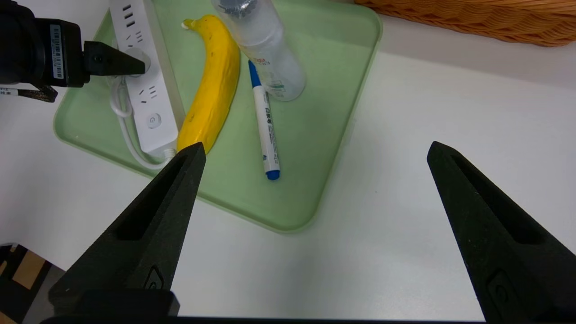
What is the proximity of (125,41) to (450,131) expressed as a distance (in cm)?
39.8

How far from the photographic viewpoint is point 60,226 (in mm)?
367

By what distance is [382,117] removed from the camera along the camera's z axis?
309mm

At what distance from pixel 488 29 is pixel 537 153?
0.13m

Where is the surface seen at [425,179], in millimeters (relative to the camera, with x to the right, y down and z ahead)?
(133, 15, 286)

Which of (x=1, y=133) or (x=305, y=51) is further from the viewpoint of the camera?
(x=1, y=133)

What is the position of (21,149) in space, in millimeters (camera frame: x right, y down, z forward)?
(-380, -21, 410)

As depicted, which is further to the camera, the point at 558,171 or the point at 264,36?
the point at 558,171

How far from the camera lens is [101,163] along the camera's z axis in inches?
14.74

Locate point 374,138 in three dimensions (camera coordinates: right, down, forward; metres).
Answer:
(0.088, -0.027, 0.306)

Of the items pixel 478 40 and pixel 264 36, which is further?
pixel 478 40

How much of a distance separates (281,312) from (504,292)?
252 millimetres

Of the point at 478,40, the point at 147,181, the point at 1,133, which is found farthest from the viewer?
the point at 1,133

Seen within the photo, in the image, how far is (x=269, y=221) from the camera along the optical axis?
0.31m

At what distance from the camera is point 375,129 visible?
0.31 metres

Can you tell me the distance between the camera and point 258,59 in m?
0.25

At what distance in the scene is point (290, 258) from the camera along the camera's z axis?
0.976 feet

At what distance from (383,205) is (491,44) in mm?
204

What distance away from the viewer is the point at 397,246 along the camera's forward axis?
0.28 m

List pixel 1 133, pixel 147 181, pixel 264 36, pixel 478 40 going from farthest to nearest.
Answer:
pixel 1 133, pixel 147 181, pixel 478 40, pixel 264 36

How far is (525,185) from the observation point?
0.874 ft

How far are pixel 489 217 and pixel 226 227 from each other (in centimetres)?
27.6

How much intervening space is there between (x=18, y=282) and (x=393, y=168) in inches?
24.55
